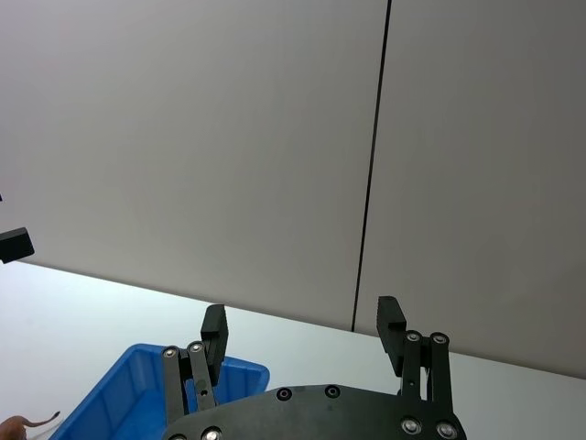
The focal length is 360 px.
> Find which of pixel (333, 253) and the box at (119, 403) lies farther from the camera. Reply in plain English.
pixel (333, 253)
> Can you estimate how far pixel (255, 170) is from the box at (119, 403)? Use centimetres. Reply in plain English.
It comes to 33.9 centimeters.
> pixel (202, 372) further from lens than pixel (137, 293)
no
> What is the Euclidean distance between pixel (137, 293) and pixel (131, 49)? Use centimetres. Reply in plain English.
roughly 40.5 centimeters
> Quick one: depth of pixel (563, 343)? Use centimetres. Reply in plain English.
Its depth is about 48.5 centimeters.
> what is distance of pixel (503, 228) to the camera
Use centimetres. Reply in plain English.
It's roughly 45.5 centimeters from the lens.
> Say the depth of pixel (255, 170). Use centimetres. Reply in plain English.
The depth is 52.7 centimeters.
